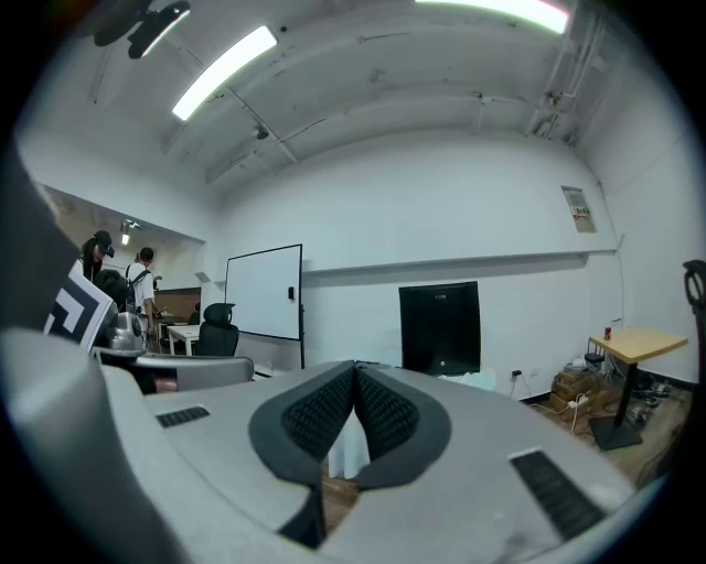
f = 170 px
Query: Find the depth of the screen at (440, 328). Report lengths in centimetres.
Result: 75.2
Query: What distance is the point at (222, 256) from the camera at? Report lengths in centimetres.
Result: 213.9
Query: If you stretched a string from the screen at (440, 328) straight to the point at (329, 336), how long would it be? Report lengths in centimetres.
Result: 113.7
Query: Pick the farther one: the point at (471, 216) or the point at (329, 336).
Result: point at (329, 336)
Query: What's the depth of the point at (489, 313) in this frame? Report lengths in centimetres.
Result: 118.8
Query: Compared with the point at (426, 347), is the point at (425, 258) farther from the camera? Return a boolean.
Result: true
